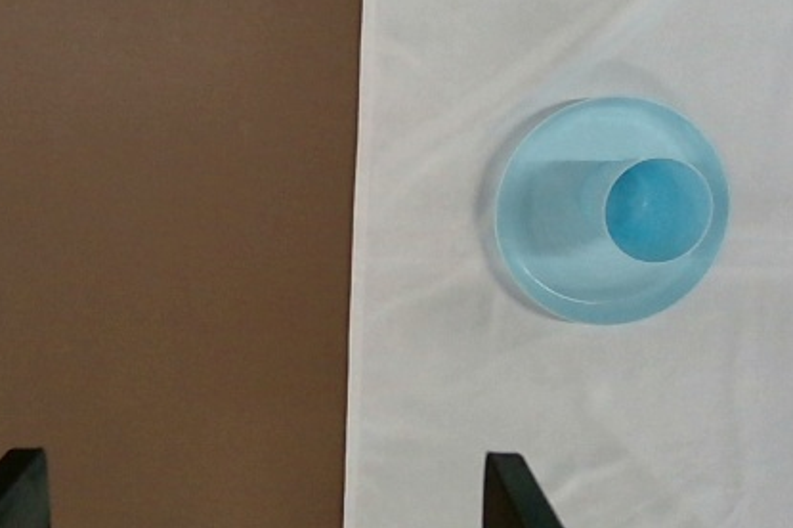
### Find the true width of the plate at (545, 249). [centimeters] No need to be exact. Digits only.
19

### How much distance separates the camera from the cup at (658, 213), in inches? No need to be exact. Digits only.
23

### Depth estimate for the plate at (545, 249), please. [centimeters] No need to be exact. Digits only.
60

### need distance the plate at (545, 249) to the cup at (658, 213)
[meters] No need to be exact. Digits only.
0.09

